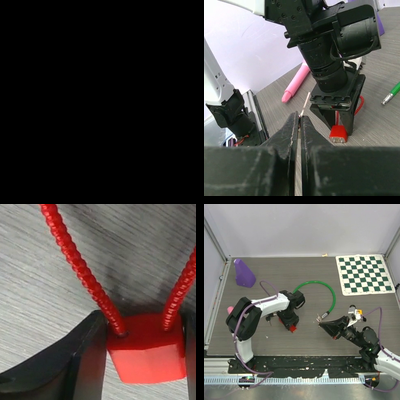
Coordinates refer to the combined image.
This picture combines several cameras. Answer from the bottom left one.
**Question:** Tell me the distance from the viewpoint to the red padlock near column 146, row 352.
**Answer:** 14 cm

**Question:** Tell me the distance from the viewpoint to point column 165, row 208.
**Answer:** 11 cm

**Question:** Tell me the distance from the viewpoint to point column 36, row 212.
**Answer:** 12 cm

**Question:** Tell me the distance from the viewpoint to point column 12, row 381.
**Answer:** 8 cm

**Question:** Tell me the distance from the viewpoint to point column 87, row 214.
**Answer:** 11 cm

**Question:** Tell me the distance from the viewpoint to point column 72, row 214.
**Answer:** 11 cm

